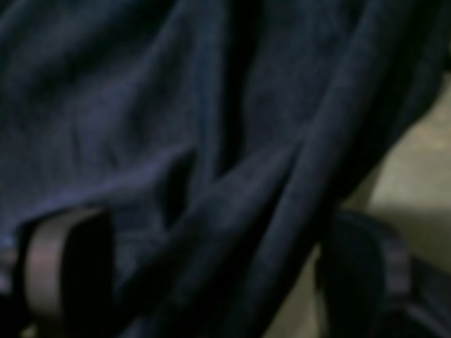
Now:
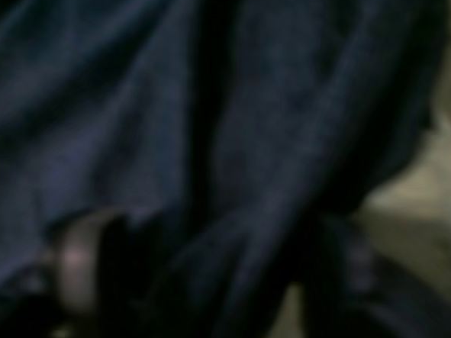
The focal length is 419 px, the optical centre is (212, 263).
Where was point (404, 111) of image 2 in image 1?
[420, 60]
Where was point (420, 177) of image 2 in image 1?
[434, 117]
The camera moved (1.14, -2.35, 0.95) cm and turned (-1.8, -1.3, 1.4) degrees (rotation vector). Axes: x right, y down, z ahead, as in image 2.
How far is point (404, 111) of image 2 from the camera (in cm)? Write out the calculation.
In image 1: (420, 60)
Lens distortion: small
With the camera's turn undone = (420, 60) rotated by (1.8, 1.3, -1.4) degrees = (430, 36)
Shift in y = 36 − 111 = -75 px
Pixels from centre = 36 − 263 = -227 px
Depth = (focal length × move down − pixels from centre × move ahead) / shift = (419 × (-2.35) − (-227) × 0.95) / (-75) = (-984.65 − (-215.65)) / (-75) = -769 / (-75) = 10.3 cm
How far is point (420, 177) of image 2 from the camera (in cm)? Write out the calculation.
In image 1: (434, 117)
Lens distortion: small
With the camera's turn undone = (434, 117) rotated by (1.8, 1.3, -1.4) degrees = (445, 94)
Shift in y = 94 − 177 = -83 px
Pixels from centre = 94 − 263 = -169 px
Depth = (focal length × move down − pixels from centre × move ahead) / shift = (419 × (-2.35) − (-169) × 0.95) / (-83) = (-984.65 − (-160.55)) / (-83) = -824.1 / (-83) = 9.9 cm
